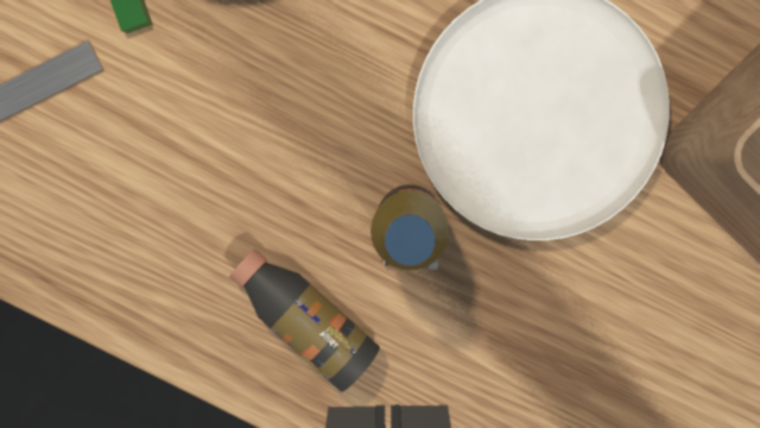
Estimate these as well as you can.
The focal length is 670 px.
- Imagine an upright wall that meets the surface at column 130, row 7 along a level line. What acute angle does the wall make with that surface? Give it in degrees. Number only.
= 90
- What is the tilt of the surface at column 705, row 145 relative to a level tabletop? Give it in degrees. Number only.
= 90
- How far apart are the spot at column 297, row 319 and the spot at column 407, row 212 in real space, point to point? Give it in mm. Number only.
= 145
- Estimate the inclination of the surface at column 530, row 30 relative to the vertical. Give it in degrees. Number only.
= 90
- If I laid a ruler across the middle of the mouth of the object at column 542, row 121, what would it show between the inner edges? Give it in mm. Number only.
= 193
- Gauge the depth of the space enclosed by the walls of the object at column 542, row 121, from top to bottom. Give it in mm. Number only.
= 16
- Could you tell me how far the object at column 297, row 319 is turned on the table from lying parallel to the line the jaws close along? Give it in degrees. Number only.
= 43
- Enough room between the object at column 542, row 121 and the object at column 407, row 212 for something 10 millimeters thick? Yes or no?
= No.
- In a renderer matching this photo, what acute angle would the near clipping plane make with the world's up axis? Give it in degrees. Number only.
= 84
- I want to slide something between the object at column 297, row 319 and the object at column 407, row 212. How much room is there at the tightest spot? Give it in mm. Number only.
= 65
